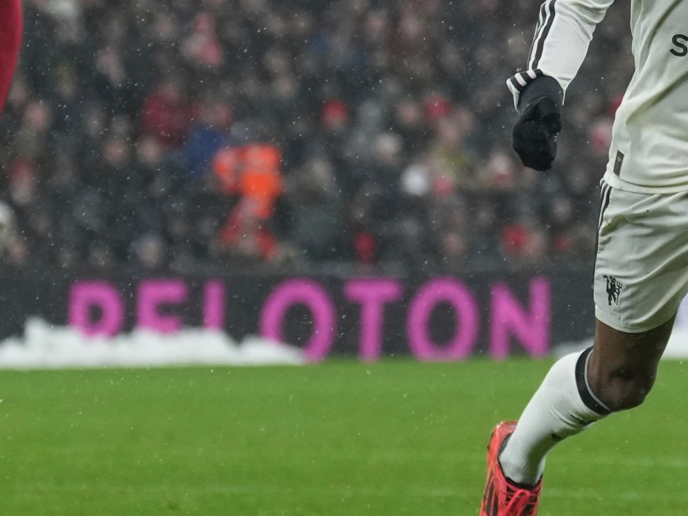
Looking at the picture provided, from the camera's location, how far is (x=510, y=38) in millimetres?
44332

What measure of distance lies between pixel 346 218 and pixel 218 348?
4.18m

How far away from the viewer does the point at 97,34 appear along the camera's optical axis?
41.0 meters

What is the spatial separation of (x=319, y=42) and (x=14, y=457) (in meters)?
22.6

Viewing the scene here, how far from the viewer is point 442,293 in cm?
3684

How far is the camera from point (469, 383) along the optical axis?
30.3 metres

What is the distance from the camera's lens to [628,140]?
11.1 metres

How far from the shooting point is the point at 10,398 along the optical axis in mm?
27758

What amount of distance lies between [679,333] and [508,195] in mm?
3409

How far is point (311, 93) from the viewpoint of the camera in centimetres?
4155

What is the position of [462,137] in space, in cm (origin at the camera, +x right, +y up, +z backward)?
(110, 111, -4193)

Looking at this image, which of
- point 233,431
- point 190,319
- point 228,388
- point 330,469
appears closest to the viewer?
point 330,469

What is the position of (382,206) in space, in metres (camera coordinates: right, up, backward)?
(0.34, 0.45, -39.70)

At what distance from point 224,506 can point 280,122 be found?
2452cm

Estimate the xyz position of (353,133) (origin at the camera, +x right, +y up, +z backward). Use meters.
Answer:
(0.09, 1.14, -41.34)

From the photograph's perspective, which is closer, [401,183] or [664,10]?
[664,10]

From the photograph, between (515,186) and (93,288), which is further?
(515,186)

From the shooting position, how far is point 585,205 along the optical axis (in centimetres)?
4155

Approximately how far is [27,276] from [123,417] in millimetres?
9294

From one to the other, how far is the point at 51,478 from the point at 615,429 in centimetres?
550

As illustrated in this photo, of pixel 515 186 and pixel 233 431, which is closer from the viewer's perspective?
pixel 233 431

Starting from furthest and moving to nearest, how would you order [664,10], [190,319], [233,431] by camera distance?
[190,319]
[233,431]
[664,10]

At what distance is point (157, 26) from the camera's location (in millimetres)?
41514
